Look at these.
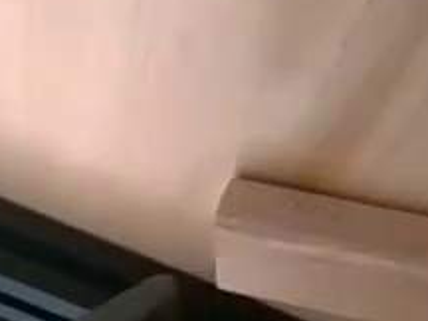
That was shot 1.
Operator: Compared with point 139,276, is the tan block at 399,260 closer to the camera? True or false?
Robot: true
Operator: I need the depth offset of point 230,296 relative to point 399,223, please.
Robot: about 3.7 cm
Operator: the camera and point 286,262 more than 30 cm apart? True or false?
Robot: false
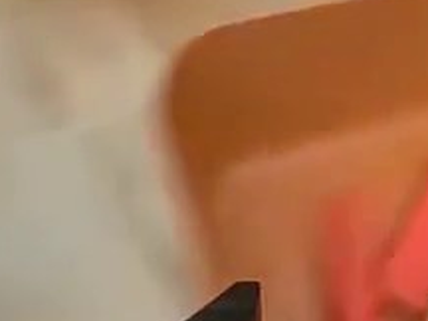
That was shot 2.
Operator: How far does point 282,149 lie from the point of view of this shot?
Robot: about 27.9 cm
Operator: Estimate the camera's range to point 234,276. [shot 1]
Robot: about 14.4 cm
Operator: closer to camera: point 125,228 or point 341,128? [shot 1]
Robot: point 341,128
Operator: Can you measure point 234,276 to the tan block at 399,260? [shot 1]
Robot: about 3.8 cm
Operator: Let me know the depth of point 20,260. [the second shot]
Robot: about 26.2 cm
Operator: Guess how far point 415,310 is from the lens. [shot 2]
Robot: about 24.0 cm
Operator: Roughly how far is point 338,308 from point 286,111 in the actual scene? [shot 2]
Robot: about 8.2 cm
